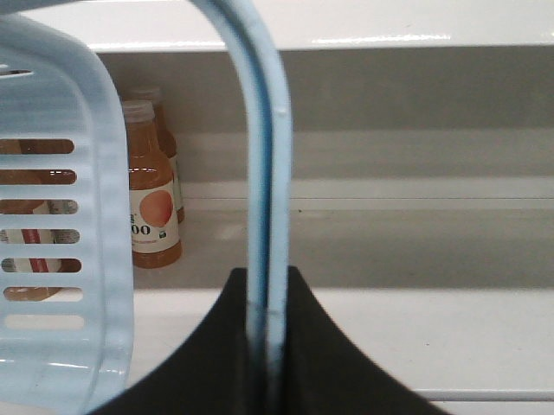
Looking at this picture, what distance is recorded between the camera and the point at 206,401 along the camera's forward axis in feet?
0.204

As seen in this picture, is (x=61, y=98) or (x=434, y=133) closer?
(x=61, y=98)

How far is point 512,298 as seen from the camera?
0.454m

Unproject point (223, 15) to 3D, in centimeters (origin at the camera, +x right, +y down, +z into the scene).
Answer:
(-0.9, -3.4, 8.5)

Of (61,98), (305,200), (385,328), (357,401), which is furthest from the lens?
(305,200)

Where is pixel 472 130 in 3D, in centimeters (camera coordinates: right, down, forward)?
(28.2, -8.0, 60.0)

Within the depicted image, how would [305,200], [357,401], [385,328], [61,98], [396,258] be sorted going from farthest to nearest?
[305,200] → [396,258] → [385,328] → [61,98] → [357,401]

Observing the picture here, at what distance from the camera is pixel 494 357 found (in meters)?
0.386

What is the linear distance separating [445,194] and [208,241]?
1.157ft

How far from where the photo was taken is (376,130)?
610mm

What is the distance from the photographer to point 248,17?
0.085m

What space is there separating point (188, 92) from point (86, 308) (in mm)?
408

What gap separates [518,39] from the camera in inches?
8.83

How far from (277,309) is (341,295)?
39.8 cm

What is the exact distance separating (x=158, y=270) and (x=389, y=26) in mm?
414

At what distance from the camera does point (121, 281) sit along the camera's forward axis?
24.4 cm

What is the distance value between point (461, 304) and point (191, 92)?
16.78 inches

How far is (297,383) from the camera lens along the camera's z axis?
0.231 ft

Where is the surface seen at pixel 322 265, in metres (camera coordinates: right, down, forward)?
(0.067, 0.094, 0.525)

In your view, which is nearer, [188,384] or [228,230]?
[188,384]

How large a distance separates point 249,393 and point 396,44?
220 mm

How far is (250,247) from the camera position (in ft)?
0.339

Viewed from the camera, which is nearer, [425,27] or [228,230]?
[425,27]
